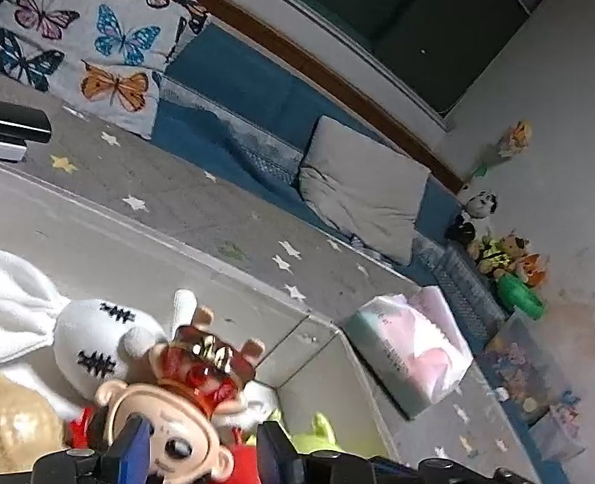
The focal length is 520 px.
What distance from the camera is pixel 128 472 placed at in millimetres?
104

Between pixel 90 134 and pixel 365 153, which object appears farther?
pixel 365 153

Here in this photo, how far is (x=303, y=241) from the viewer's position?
66.1 centimetres

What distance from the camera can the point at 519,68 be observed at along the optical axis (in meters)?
2.984

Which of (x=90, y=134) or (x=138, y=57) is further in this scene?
(x=138, y=57)

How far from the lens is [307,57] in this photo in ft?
7.661

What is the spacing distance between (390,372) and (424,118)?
2.910m

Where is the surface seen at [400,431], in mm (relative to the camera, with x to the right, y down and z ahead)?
(104, 176, 464)

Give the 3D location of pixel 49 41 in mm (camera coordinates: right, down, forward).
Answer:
(-714, -634, 1344)

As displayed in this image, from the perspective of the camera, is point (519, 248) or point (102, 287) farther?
point (519, 248)

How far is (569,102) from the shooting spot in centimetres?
258.6

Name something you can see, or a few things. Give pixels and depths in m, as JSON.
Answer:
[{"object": "tan shell-looking toy", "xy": [12, 424], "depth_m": 0.168}, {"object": "yellow-green toy", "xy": [323, 431], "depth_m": 0.279}, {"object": "tissue pack", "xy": [409, 355], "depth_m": 0.489}, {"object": "blue sofa", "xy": [243, 113], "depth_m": 2.044}, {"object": "white plush rabbit", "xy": [63, 327], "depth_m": 0.229}, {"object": "butterfly cushion", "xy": [91, 30], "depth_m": 1.418}]

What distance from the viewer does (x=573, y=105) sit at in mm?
2561

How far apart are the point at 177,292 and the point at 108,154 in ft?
0.828

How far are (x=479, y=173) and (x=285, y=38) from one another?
4.595 ft

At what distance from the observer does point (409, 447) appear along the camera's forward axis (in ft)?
1.474

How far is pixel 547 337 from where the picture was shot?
7.311 feet

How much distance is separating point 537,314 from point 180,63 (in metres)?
1.916
